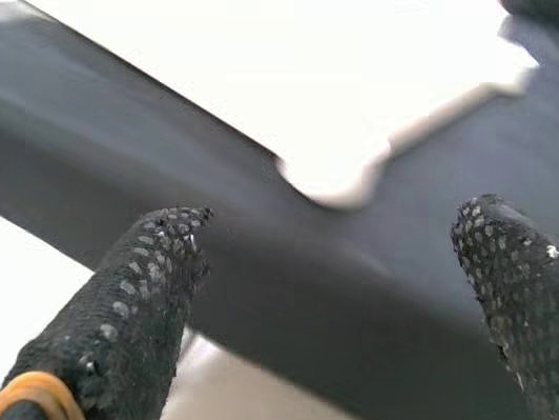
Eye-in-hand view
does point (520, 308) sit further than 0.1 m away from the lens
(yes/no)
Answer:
no
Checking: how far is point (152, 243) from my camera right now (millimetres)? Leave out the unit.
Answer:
79
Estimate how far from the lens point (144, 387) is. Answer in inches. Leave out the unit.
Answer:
2.6
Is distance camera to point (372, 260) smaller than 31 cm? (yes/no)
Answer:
yes
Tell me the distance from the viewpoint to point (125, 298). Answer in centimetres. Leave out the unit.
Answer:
6.6
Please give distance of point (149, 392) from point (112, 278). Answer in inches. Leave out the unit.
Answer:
0.7
